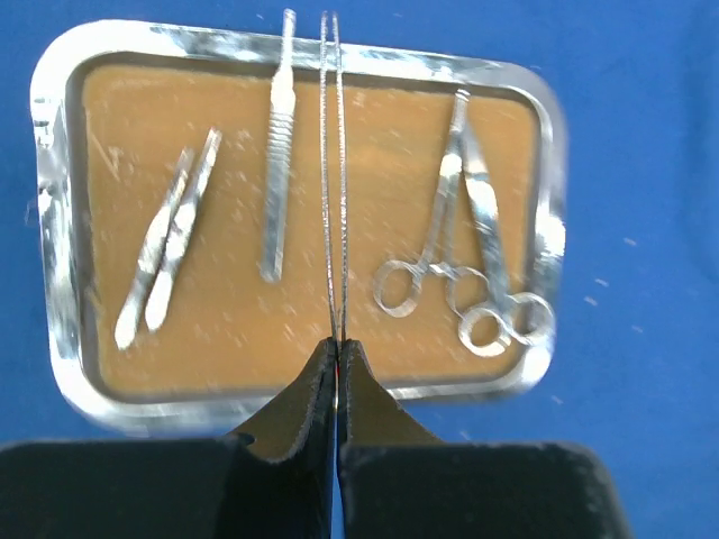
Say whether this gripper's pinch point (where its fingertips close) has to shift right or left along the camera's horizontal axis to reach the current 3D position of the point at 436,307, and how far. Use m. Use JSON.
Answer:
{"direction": "right", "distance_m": 0.047}

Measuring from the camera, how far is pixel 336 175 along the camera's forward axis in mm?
223

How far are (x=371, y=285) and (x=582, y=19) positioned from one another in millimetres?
191

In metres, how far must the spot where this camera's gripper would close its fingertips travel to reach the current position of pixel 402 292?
0.097

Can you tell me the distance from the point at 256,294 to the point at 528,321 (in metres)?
0.155

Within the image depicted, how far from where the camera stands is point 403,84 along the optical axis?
222 mm

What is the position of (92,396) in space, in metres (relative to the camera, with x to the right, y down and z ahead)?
(-0.133, 0.060, 0.210)

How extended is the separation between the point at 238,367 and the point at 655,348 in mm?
264

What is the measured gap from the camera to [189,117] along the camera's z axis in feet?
0.668

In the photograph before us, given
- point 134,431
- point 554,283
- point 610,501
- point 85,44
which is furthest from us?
point 554,283

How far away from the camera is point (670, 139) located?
267mm

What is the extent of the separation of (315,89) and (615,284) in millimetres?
214

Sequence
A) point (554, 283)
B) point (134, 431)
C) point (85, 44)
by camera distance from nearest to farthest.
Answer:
1. point (85, 44)
2. point (134, 431)
3. point (554, 283)

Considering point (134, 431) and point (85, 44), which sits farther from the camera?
point (134, 431)

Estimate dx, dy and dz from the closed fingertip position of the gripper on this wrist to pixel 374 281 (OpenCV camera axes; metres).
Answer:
(0.012, -0.020, 0.088)

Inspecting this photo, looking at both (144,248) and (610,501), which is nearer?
(610,501)

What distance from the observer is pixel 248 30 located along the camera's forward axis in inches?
8.11

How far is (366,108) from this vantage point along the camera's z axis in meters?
0.221

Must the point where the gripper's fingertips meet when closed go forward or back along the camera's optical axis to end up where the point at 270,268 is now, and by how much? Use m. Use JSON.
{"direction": "forward", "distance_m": 0.074}

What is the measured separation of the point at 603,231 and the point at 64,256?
29.1 centimetres

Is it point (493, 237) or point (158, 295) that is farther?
point (493, 237)

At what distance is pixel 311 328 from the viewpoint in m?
0.232

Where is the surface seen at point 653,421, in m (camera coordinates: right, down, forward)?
(0.195, 0.101, 0.295)

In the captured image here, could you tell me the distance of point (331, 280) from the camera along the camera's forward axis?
231mm

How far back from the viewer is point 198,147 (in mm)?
206

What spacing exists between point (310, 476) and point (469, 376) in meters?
0.217

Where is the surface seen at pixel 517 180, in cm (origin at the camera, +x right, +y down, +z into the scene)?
(8.4, -5.2, 24.5)
